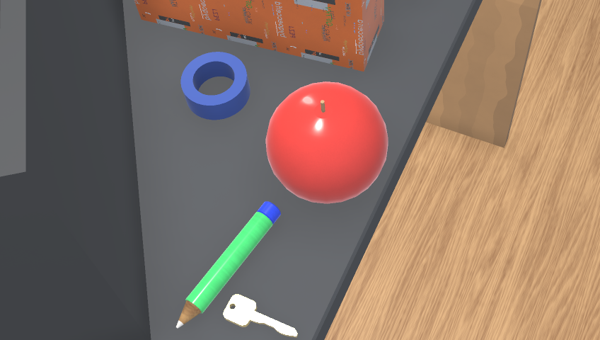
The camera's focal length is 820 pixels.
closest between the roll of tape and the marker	The marker
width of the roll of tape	5 cm
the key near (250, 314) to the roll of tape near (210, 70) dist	20 cm
